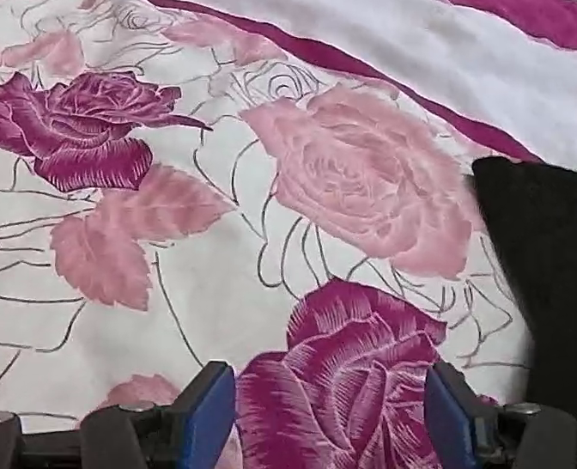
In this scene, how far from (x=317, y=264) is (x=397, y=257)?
3.6 cm

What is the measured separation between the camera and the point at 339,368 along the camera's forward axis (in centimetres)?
19.4

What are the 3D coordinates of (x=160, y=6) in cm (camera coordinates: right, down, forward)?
(-7.5, -13.0, 34.8)

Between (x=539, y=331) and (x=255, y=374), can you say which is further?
(x=539, y=331)

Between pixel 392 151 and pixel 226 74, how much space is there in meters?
0.09

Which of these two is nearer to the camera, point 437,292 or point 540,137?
point 437,292

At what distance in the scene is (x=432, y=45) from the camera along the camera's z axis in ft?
1.28

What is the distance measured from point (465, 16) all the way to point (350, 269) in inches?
11.40

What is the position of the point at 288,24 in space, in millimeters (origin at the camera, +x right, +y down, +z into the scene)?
(-1, -123, 363)

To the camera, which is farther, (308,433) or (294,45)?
(294,45)

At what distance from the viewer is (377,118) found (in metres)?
0.32

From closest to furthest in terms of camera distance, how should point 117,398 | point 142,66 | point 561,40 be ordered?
point 117,398 < point 142,66 < point 561,40

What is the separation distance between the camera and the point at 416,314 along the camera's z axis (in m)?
0.22

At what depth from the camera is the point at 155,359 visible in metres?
0.18

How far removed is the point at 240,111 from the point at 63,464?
21.0 centimetres

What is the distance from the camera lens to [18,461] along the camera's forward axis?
0.290ft

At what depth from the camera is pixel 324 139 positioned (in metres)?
0.29

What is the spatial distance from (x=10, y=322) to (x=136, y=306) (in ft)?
0.13

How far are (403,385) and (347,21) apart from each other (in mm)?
244

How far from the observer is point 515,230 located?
0.27 m

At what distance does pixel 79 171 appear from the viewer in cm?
23.3

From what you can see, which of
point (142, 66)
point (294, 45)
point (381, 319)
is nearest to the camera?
point (381, 319)

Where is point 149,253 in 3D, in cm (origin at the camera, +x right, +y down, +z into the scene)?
(-4.7, 0.6, 21.3)
